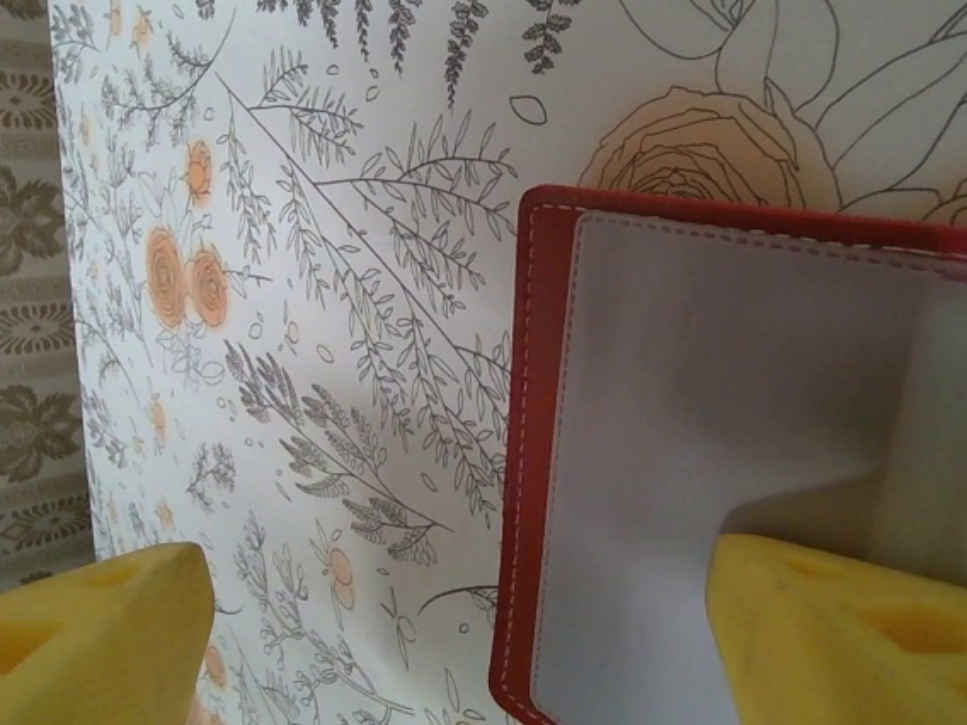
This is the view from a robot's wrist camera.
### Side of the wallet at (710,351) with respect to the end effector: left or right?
Right

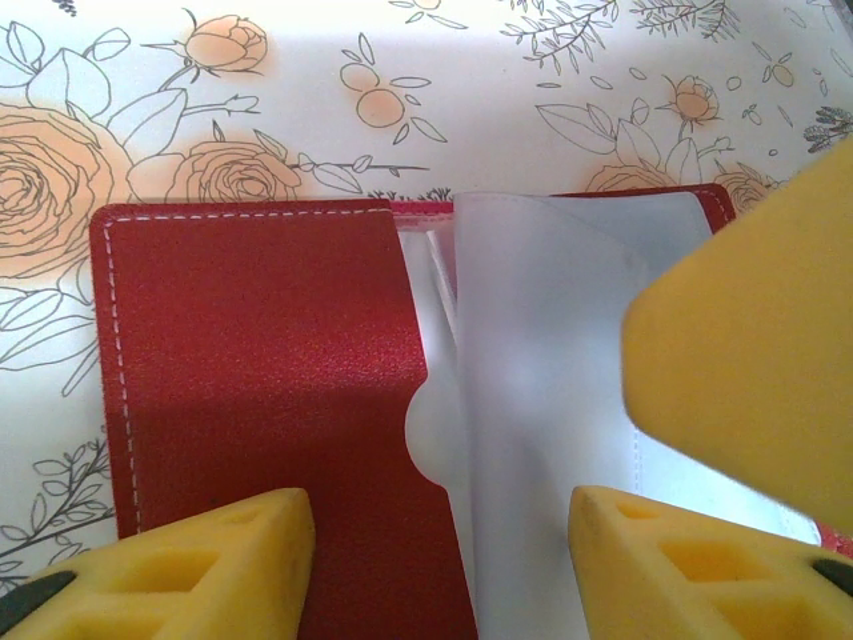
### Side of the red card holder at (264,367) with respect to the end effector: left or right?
Left

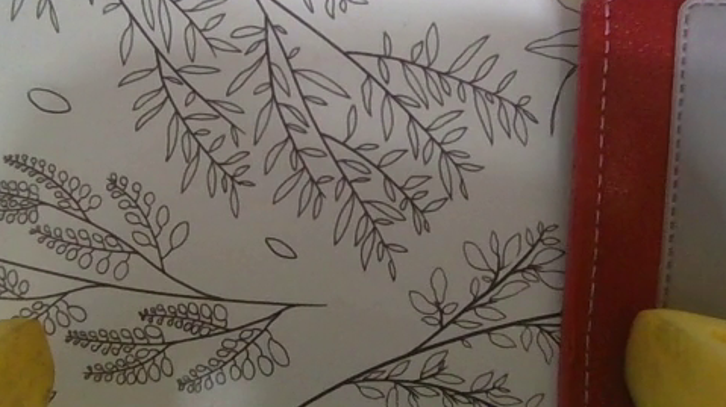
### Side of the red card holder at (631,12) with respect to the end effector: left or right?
Right

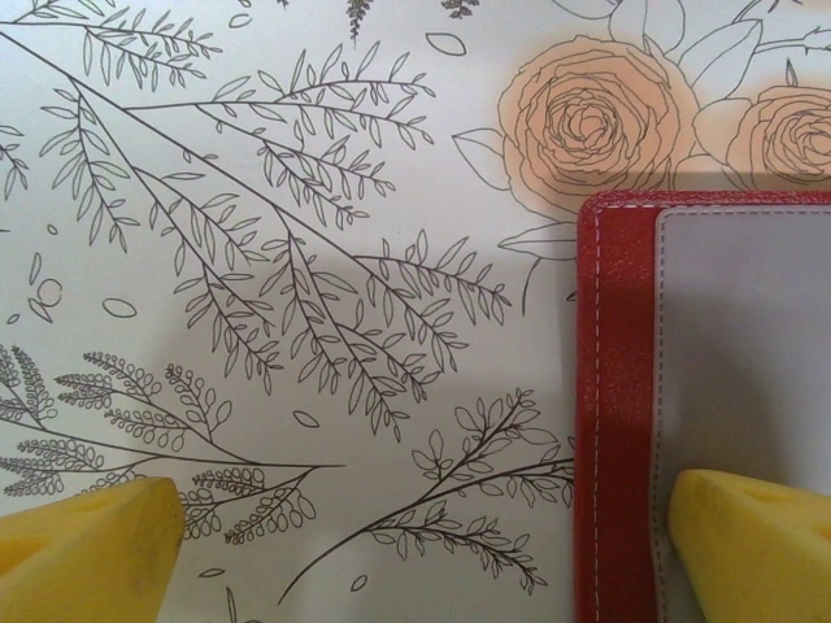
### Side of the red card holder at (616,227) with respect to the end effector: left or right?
Right

